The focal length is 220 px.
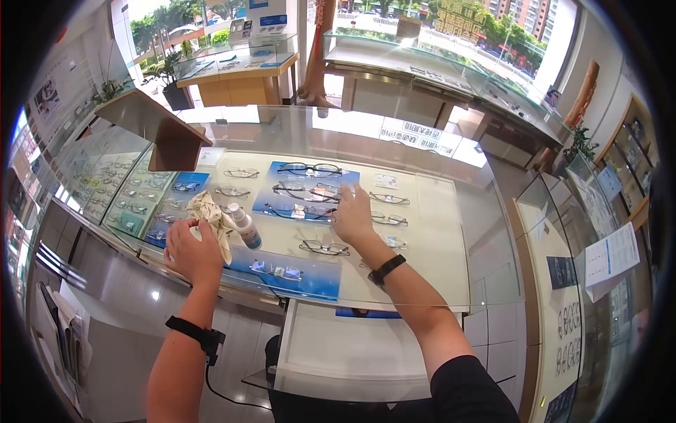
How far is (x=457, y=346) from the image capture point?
0.258 m

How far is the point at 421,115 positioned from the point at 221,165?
180.6cm

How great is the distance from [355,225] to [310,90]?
198.6 cm

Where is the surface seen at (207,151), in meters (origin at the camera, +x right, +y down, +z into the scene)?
(-0.535, -0.273, 0.756)

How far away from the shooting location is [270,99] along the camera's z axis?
65.41 inches

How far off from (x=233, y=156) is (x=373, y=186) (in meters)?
0.545

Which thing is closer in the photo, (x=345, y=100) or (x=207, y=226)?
(x=207, y=226)

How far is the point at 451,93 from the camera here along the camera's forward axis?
4.771 ft

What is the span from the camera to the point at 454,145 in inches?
103.99

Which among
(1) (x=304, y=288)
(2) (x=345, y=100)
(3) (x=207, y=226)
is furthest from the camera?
(2) (x=345, y=100)

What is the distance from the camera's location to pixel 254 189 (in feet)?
2.266

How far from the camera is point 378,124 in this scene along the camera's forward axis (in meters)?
2.671

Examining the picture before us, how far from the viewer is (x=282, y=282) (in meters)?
0.507

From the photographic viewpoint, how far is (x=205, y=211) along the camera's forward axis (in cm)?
35.9

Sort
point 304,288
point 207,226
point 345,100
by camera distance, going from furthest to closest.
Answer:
point 345,100, point 304,288, point 207,226

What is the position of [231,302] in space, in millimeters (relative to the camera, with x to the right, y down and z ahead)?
(-603, 490, 1071)

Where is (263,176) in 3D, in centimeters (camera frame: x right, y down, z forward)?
(-25.6, -14.1, 71.8)

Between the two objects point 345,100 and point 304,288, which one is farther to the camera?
point 345,100

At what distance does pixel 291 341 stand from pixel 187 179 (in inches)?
26.82

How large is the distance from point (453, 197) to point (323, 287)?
22.70 inches

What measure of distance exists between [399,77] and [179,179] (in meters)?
1.755

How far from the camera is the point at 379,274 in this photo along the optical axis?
0.404 meters
